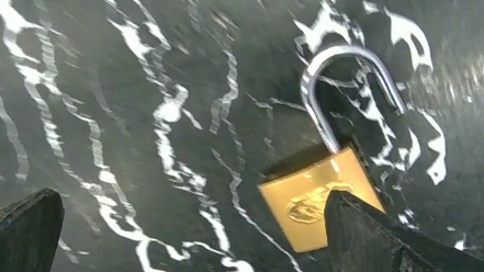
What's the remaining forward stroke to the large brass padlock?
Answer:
4.3 centimetres
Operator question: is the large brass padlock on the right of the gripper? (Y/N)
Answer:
Y
